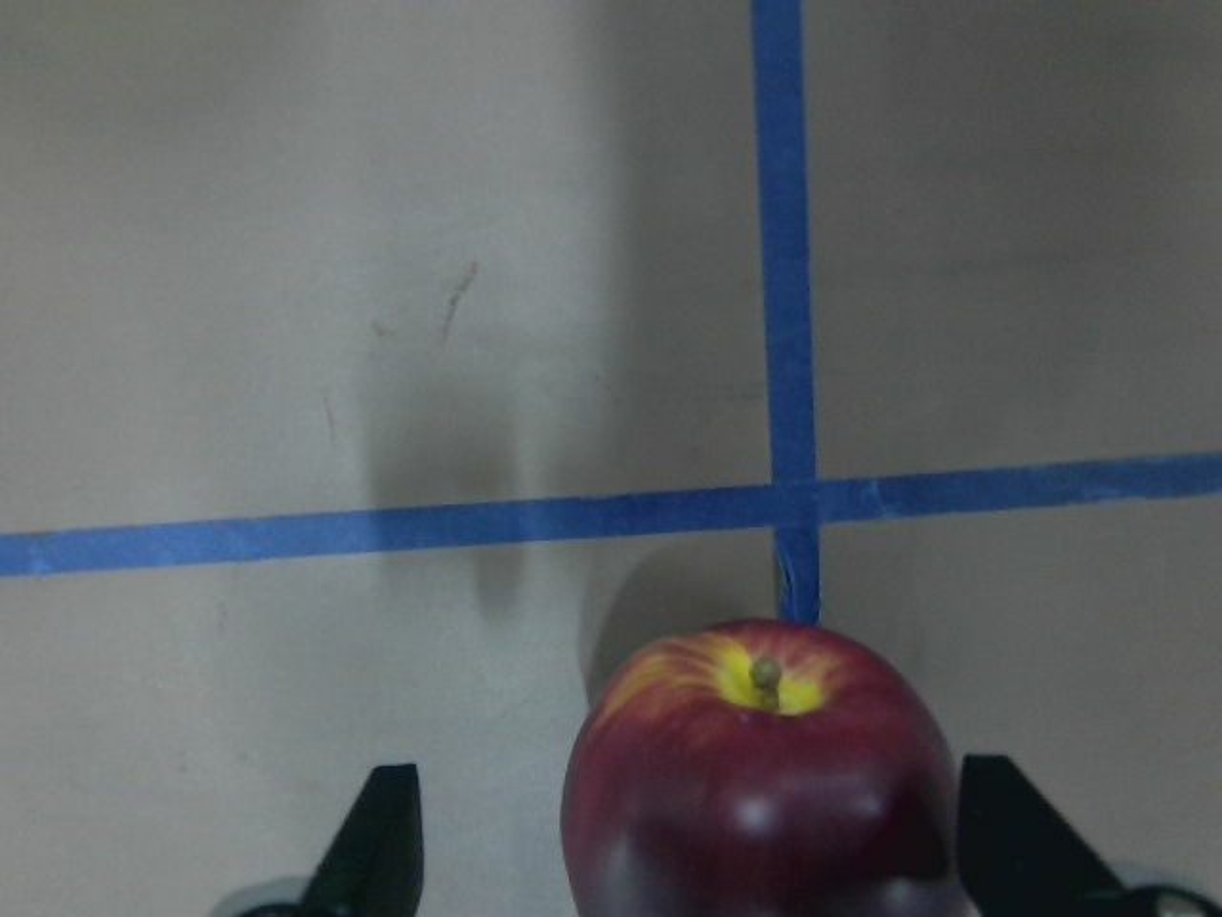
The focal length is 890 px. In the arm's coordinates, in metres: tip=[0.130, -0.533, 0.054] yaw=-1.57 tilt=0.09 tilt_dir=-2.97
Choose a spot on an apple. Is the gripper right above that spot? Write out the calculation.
Apple: at (760, 772)
Where the gripper would land: (684, 779)
Gap right in the image ≈ 0.012 m
Gap up in the image ≈ 0.005 m
Image right, in the arm's axes = (cos(yaw), sin(yaw)) = (cos(-1.57), sin(-1.57)) = (0.001, -1.000)
Image up, in the arm's axes = (-sin(yaw), cos(yaw)) = (1.000, 0.001)
Move = gap right × image right + gap up × image up = 0.012 × (0.001, -1.000) + 0.005 × (1.000, 0.001) = (0.005, -0.012) m
New position = tip + move = (0.130, -0.533) + (0.005, -0.012) = (0.135, -0.545) m
Length of the move = √(0.005² + (-0.012)²) = 0.013 m
Lined up (within 0.02 m)? 0.013 < 0.02, so yes
